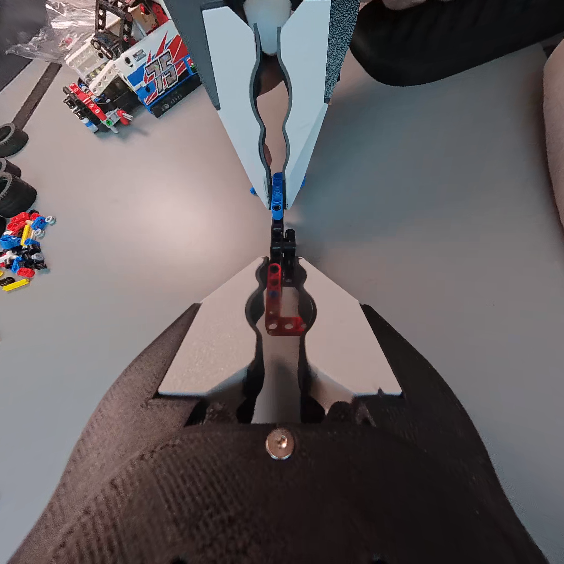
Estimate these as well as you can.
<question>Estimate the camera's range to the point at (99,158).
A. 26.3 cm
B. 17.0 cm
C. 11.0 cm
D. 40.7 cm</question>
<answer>A</answer>
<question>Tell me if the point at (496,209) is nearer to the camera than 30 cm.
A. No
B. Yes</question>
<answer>B</answer>
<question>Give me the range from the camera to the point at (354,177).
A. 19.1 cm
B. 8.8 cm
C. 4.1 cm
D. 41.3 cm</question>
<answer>A</answer>
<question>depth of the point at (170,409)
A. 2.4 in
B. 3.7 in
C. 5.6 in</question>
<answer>A</answer>
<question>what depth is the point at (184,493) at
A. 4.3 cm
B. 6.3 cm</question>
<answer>A</answer>
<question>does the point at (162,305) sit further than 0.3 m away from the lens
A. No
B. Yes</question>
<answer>A</answer>
